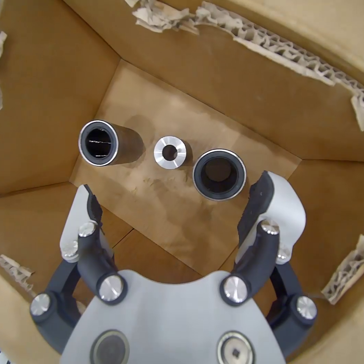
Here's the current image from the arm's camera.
**Relative to the spot at pixel <99, 300>, how far back does the spot at pixel <52, 266> sit? [cm] Reply in plain English.**
9.7 centimeters, approximately.

**Is the spot at pixel <228, 67> farther from the camera than the silver bushing at <171, 151>? Reply YES or NO.**
NO

**What depth does the camera see the sleeve at <98, 148> at? [cm] Reply in plain English.**
I'd estimate 19.4 centimeters.

**Need the closer of the spot at pixel <308, 280> and the spot at pixel <79, 71> to the camera. Reply in plain English.**
Pretty sure it's the spot at pixel <308, 280>.

**what depth is the spot at pixel <267, 58> at
[cm] Reply in plain English.**
Approximately 7.8 centimeters.

**Estimate how far the silver bushing at <171, 151> lies from the sleeve at <98, 148> in the physical scene. [cm] Reply in plain English.**
The distance is about 8.8 centimeters.

**How far apart are the spot at pixel <79, 71> and the spot at pixel <228, 67> in real space, point to point? [cm] Reply in plain English.**
Straight line: 18.3 centimeters.

**camera to the spot at pixel <327, 329> distance pls
[cm] Reply in plain English.**
That's 8.4 centimeters.

